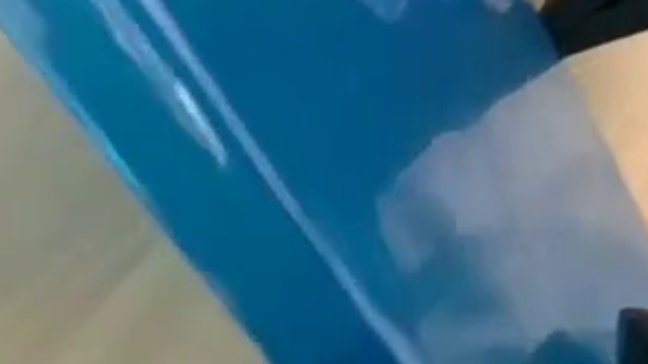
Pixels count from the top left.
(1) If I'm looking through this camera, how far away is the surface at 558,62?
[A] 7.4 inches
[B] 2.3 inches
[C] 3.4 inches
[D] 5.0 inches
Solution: A
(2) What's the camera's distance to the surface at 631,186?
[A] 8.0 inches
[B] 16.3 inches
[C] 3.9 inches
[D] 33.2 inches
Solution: A
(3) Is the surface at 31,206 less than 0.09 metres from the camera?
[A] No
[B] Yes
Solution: A
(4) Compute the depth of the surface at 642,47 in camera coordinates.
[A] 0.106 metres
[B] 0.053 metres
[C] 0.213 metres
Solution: C
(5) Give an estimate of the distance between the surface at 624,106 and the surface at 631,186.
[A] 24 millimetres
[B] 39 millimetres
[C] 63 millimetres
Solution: A
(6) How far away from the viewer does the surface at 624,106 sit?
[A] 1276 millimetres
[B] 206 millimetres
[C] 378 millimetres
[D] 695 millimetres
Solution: B
